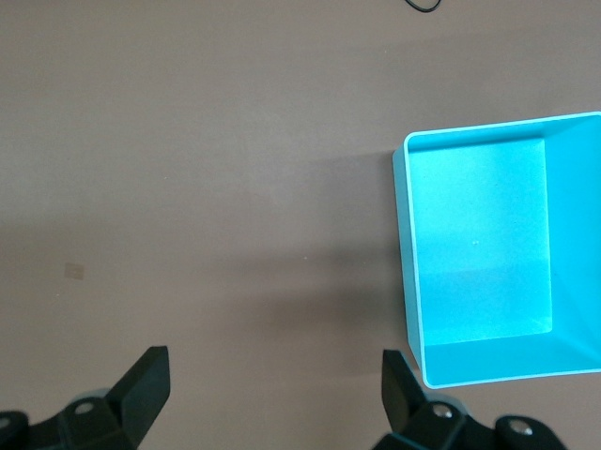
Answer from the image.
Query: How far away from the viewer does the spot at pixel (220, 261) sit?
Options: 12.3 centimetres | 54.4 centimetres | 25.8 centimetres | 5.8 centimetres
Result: 54.4 centimetres
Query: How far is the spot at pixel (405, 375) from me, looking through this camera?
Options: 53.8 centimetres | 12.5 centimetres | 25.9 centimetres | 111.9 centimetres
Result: 12.5 centimetres
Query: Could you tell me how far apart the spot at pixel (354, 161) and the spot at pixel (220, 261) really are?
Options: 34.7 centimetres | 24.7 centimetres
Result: 24.7 centimetres
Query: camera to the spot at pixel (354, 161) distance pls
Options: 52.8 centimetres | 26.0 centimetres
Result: 52.8 centimetres
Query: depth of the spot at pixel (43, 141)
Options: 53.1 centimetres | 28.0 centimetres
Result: 53.1 centimetres
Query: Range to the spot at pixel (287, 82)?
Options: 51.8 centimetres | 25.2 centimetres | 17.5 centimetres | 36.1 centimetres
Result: 51.8 centimetres
